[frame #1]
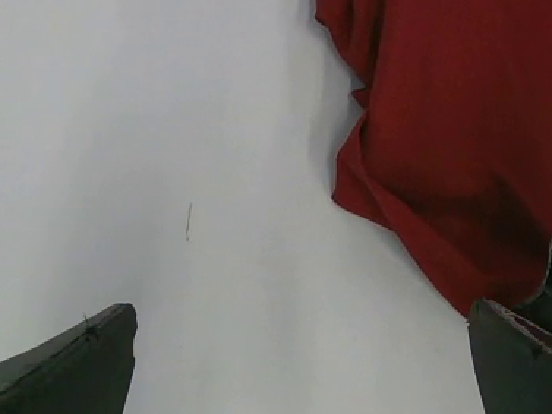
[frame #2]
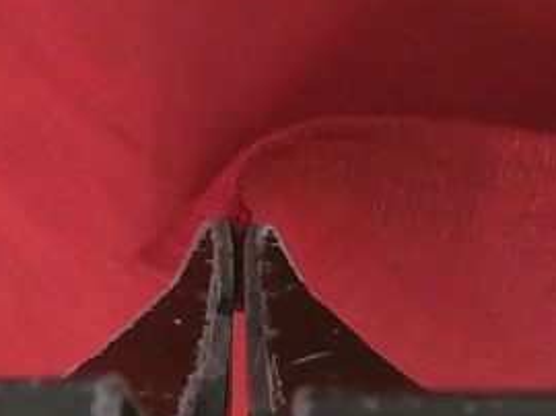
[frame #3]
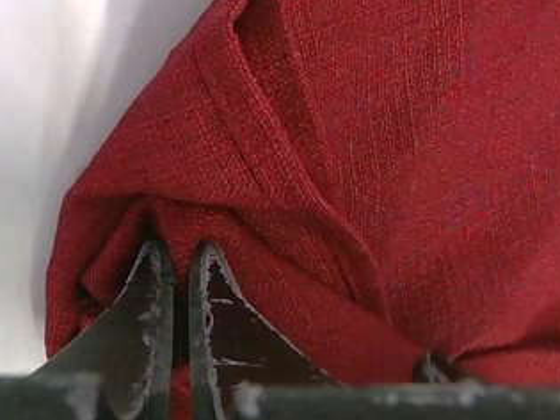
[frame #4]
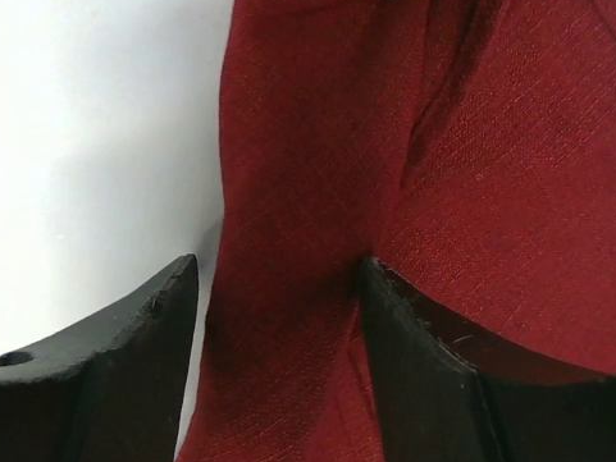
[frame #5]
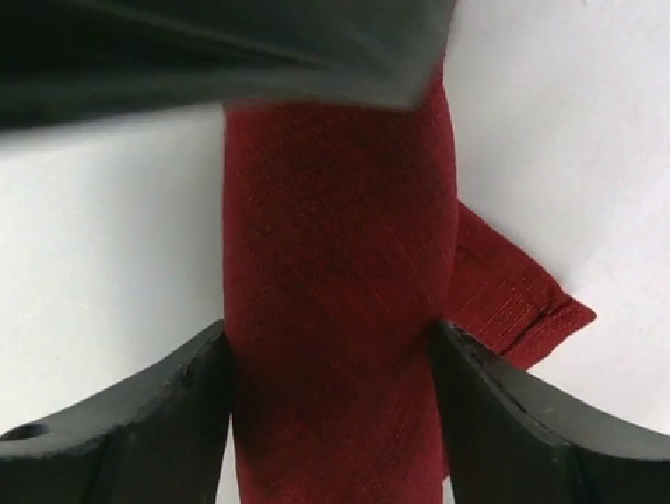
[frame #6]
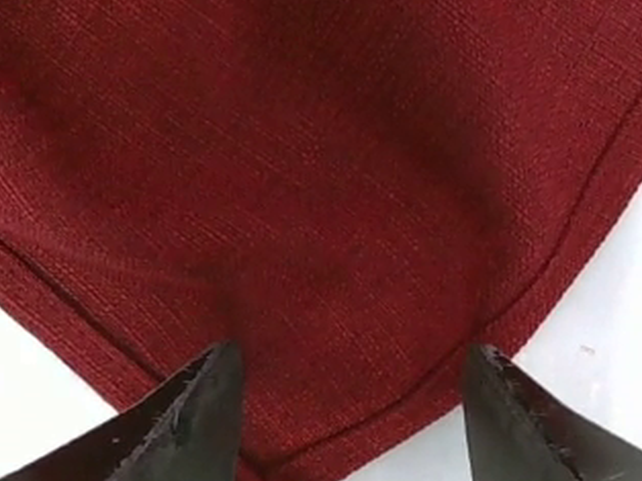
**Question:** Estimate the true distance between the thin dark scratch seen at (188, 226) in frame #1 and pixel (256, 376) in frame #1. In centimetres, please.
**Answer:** 10.5

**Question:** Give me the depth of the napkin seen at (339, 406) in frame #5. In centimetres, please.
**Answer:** 13.1

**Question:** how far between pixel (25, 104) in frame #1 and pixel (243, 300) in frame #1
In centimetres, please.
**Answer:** 18.8

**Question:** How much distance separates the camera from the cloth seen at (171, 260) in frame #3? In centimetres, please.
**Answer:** 13.5

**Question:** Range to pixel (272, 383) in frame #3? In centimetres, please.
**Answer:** 8.1

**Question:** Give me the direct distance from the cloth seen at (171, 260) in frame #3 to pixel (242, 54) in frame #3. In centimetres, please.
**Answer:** 4.3

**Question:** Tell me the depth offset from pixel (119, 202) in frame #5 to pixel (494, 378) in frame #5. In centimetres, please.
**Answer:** -5.0

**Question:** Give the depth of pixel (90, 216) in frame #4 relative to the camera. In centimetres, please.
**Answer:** 15.2

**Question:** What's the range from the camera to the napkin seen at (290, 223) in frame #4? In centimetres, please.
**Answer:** 14.4

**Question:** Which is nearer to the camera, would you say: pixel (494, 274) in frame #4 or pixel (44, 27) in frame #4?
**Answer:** pixel (44, 27) in frame #4

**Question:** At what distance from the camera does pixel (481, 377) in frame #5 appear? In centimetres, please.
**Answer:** 10.1

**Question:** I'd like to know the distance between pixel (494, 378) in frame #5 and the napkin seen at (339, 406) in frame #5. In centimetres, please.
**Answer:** 4.5

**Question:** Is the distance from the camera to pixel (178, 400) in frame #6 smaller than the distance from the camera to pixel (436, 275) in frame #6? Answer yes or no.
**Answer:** yes

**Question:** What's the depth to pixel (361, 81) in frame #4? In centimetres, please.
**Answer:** 14.4

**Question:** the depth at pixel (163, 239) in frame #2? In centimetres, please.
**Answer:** 25.7

